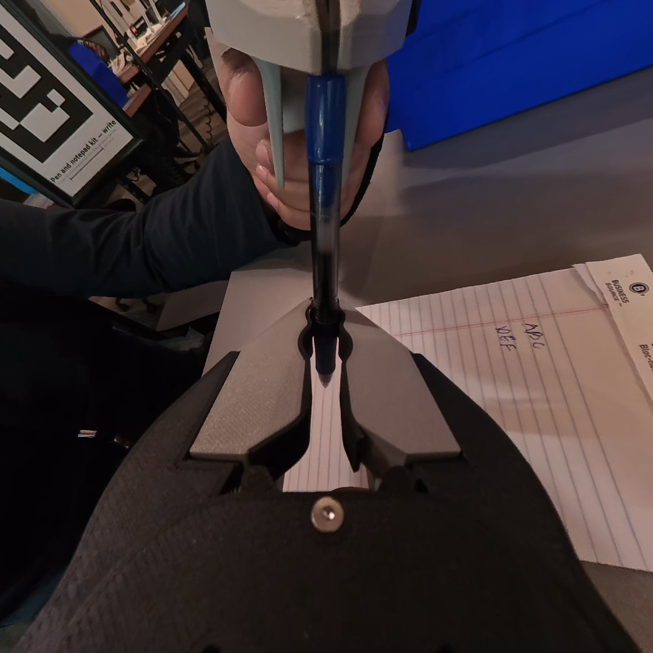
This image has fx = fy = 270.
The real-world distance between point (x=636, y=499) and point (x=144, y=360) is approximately 19 inches.
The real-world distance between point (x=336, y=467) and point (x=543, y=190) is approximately 9 inches.
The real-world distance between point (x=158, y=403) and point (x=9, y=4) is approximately 27 inches.
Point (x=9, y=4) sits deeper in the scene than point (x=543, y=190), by 10 inches.
